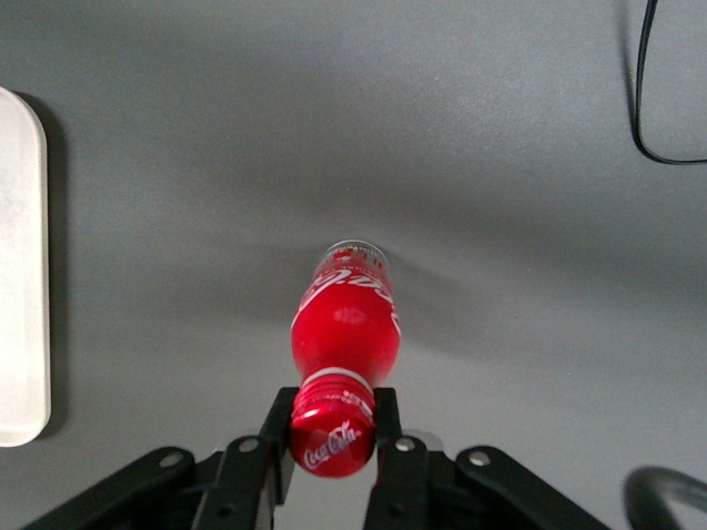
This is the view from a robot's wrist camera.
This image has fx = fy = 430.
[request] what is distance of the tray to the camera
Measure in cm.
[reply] 30.5
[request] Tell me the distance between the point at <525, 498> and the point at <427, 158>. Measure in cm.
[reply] 23.1
